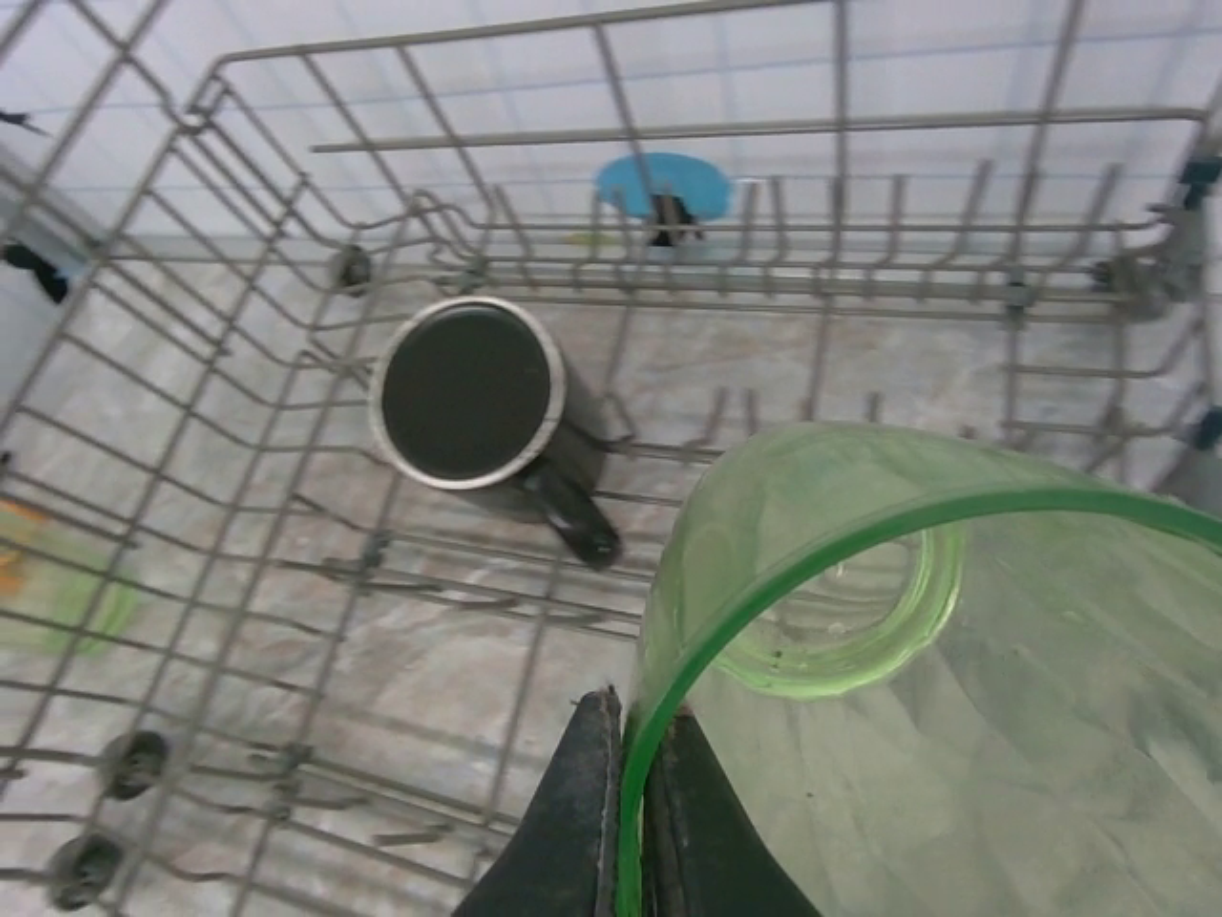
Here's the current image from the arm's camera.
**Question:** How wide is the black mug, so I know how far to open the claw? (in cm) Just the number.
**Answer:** 6.9

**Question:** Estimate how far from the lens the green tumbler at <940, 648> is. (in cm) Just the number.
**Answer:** 15.8

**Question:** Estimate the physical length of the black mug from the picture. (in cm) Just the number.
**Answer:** 11.3

